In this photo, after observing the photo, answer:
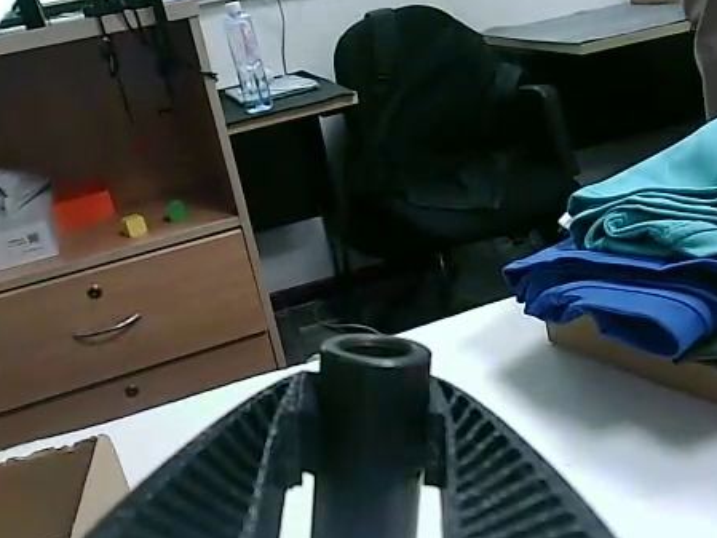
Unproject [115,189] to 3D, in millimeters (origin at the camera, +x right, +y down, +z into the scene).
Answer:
(-380, -125, 1146)

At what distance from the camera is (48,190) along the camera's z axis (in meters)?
1.09

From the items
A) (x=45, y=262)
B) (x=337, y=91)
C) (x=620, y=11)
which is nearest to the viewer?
(x=45, y=262)

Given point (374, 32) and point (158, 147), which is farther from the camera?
point (374, 32)

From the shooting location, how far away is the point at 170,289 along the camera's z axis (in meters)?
0.97

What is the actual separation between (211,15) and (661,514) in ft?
4.45

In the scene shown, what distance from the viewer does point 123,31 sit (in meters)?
0.93

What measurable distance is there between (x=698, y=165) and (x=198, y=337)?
75.0 centimetres

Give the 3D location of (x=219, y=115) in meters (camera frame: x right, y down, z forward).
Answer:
(-0.188, -0.208, 0.989)

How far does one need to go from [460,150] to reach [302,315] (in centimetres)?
49.9

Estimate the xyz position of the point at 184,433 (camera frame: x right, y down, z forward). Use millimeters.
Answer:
(-95, 90, 398)

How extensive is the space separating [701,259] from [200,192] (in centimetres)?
92.9

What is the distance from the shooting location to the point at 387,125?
1.44 m

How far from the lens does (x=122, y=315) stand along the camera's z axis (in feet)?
3.17

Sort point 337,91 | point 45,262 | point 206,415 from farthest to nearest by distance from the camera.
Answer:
point 337,91, point 45,262, point 206,415

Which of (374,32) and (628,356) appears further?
(374,32)

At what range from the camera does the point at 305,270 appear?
5.325 ft

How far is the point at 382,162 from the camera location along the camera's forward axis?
1445mm

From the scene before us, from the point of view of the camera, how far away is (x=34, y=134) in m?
1.08

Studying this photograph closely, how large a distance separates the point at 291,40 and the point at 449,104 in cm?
38.3

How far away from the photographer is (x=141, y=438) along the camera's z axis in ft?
1.31

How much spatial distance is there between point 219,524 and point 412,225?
4.118 feet
